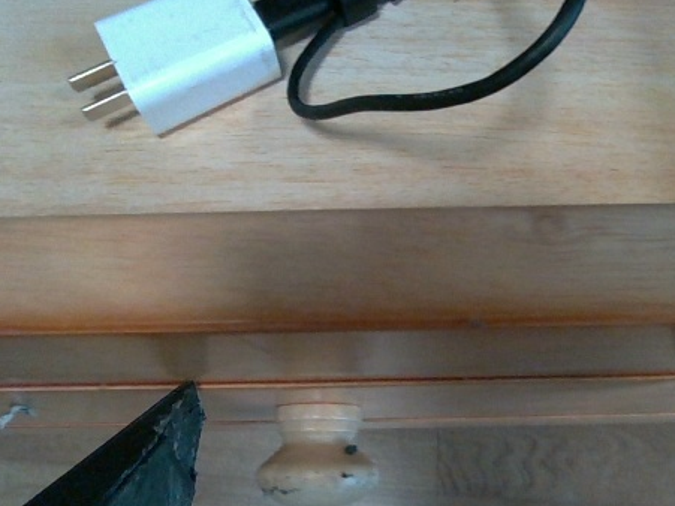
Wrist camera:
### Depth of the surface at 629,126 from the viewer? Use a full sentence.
The distance from the camera to the surface at 629,126 is 17.2 centimeters.

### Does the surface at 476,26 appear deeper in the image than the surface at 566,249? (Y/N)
Y

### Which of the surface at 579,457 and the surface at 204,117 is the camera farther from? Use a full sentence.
Between the surface at 579,457 and the surface at 204,117, the one lying at greater depth is the surface at 579,457.

